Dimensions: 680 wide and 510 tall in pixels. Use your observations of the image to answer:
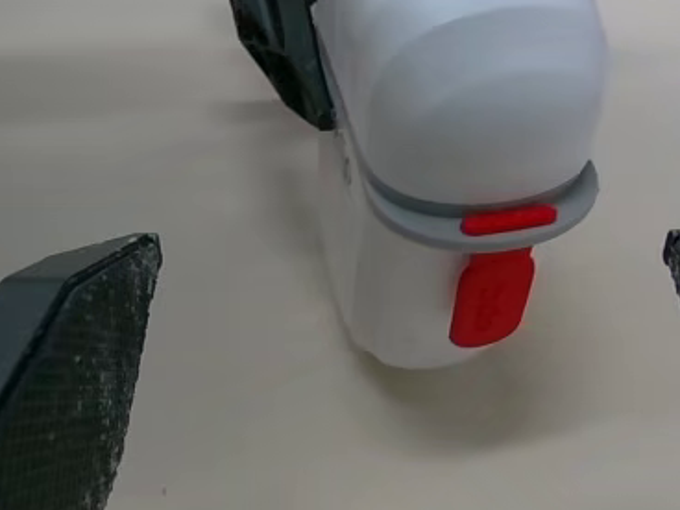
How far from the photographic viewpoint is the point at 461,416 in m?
0.19

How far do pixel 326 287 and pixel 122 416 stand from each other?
0.414 feet

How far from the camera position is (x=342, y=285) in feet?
0.60

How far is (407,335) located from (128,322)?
0.09 meters

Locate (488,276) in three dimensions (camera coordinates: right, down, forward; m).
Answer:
(0.031, 0.004, 0.152)

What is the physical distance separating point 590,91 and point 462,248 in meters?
0.04

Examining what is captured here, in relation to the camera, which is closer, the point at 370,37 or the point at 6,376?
the point at 6,376

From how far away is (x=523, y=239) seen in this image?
138 millimetres

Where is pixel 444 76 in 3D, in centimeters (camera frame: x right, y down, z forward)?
(1.7, -2.9, 11.6)

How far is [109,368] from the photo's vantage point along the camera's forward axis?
83 millimetres

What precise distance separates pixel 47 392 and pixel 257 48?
129 mm

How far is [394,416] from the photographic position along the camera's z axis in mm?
190

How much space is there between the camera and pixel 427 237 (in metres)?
0.14

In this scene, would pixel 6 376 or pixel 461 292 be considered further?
pixel 461 292

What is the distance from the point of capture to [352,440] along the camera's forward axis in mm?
185

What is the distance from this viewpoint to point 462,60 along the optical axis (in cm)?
11.5

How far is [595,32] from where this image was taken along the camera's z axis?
0.12 meters

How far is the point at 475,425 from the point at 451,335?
0.04 meters

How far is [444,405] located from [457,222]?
72mm

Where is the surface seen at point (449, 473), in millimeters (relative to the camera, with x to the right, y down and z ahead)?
(27, 53, 180)

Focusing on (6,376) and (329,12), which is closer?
(6,376)
